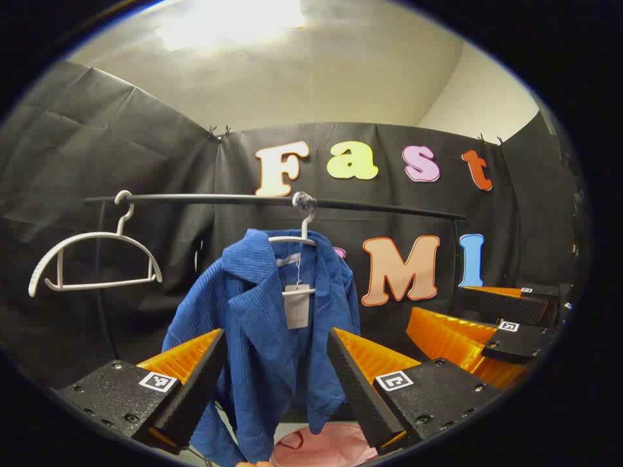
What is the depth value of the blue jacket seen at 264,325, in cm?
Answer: 19.2 cm.
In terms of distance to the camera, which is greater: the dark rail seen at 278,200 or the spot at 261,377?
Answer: The dark rail seen at 278,200.
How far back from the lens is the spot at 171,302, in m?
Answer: 0.621 m.
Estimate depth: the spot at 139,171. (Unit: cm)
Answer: 52.4 cm.
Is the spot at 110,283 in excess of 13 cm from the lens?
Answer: Yes.
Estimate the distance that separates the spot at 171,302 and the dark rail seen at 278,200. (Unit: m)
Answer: 0.669 m.
